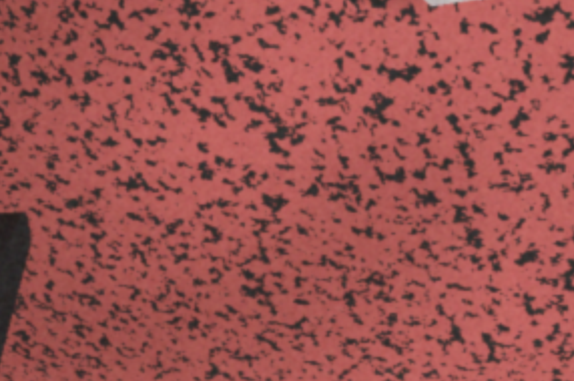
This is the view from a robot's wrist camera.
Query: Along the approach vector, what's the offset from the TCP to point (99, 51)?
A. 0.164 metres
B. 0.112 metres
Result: B.
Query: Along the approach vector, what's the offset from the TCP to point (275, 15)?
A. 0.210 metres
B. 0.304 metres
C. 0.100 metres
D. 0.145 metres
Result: C.
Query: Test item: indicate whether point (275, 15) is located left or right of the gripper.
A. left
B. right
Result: A.
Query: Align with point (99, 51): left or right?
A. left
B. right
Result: A.
